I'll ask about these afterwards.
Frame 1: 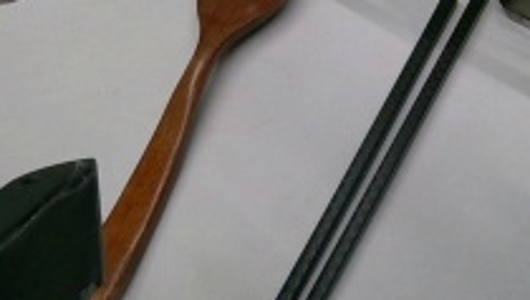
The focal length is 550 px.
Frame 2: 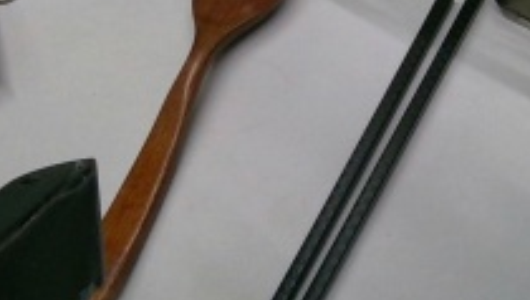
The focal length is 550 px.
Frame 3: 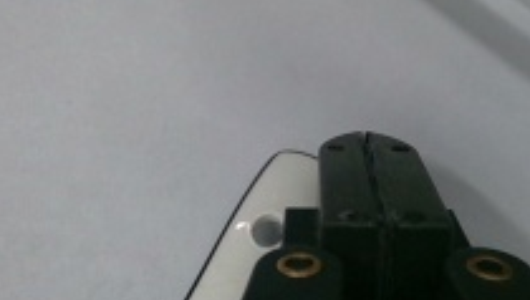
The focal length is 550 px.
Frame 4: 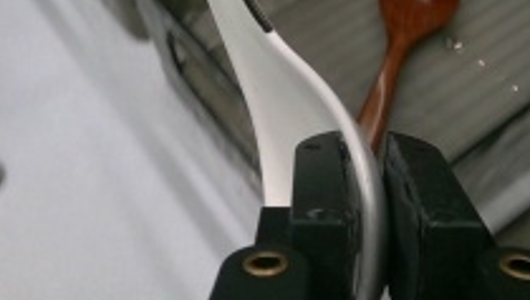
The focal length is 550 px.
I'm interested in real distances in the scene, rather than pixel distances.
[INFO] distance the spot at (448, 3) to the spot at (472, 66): 36 mm.
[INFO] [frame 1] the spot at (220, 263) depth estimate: 169 mm.
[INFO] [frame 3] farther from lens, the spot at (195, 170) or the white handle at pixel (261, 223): The spot at (195, 170).
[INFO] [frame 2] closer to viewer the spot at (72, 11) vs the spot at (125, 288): The spot at (125, 288).
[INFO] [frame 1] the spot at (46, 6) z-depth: 277 mm.
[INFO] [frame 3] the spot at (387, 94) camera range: 123 mm.
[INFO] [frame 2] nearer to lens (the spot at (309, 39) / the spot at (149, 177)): The spot at (149, 177).
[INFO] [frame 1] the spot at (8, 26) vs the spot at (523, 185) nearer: The spot at (523, 185).
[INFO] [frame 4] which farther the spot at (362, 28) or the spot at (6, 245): The spot at (362, 28).
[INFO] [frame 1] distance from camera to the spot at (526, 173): 168 mm.
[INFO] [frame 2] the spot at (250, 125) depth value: 201 mm.
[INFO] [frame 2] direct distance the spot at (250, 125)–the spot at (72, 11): 125 mm.
